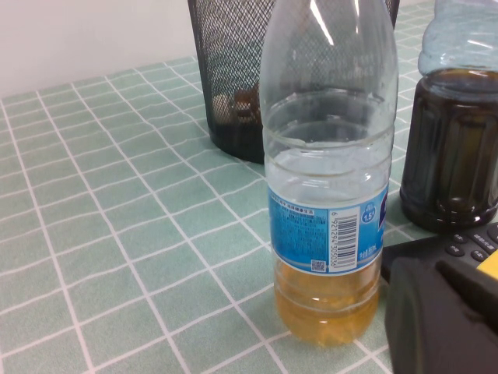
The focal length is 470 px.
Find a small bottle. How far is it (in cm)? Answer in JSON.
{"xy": [329, 78], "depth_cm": 19.9}
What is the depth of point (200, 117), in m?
0.544
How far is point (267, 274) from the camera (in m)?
0.321
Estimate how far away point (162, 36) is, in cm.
71.4
